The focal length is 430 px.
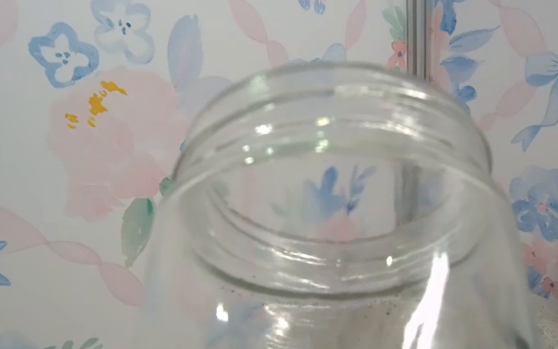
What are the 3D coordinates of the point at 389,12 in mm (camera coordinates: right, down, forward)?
(205, -272, 800)

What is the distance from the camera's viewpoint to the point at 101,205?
0.575 metres

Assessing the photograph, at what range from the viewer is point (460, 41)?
781mm

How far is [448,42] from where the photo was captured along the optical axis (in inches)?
31.70

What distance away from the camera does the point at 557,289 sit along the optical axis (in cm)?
72.1

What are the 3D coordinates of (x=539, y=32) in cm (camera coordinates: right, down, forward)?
(41.7, -21.4, 65.6)

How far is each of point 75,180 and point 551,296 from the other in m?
0.814

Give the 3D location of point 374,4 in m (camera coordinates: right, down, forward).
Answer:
(0.172, -0.274, 0.777)

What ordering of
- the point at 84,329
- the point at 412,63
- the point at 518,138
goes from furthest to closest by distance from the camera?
1. the point at 412,63
2. the point at 518,138
3. the point at 84,329

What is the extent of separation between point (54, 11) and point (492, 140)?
686mm

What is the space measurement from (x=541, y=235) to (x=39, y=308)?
79.7 cm

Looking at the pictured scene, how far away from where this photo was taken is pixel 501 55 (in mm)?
717

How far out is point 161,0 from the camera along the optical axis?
1.932 ft

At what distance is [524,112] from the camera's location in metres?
0.706

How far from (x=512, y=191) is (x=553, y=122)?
0.147 metres

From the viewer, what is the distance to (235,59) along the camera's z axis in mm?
652

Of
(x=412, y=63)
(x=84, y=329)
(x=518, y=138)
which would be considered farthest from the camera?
(x=412, y=63)

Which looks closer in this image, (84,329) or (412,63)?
(84,329)

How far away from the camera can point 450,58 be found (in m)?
0.810

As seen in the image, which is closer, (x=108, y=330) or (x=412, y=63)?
(x=108, y=330)

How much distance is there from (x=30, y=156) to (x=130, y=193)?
109mm

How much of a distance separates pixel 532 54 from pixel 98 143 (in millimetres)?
652
